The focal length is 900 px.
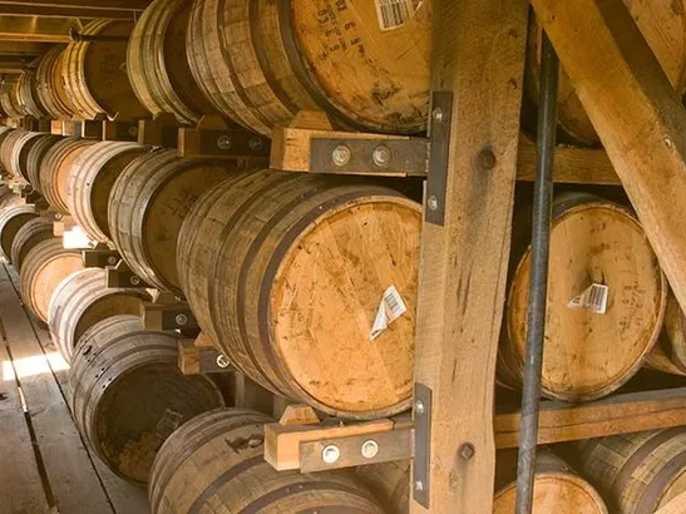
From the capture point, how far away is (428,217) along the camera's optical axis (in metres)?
2.37

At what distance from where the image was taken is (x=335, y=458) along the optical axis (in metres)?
2.45

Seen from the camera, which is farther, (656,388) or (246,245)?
(656,388)

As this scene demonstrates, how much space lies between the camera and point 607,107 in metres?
2.13

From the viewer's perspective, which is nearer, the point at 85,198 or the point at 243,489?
the point at 243,489

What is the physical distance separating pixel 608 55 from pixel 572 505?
54.2 inches

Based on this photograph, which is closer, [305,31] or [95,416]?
[305,31]

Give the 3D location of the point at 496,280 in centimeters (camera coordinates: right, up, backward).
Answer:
(41, -6, -239)

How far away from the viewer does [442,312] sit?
235cm

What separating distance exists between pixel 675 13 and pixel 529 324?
0.94 meters

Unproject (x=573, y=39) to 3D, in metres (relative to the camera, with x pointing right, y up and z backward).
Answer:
(0.55, 0.52, -2.15)

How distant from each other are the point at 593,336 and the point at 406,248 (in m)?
0.62

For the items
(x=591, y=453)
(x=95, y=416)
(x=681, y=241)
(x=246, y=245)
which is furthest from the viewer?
(x=95, y=416)

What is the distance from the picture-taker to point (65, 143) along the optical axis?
268 inches

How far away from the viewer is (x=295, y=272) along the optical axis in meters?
2.26

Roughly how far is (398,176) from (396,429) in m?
0.71

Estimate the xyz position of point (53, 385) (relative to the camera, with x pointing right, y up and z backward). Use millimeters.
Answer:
(-2101, -933, -6430)

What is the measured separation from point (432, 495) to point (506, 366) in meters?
0.42

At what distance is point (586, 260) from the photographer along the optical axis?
2.51 metres

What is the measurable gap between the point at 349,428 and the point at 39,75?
6.98 metres

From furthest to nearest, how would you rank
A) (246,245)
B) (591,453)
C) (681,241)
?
(591,453), (246,245), (681,241)

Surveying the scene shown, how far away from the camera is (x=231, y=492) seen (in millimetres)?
2708

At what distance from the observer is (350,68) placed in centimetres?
228
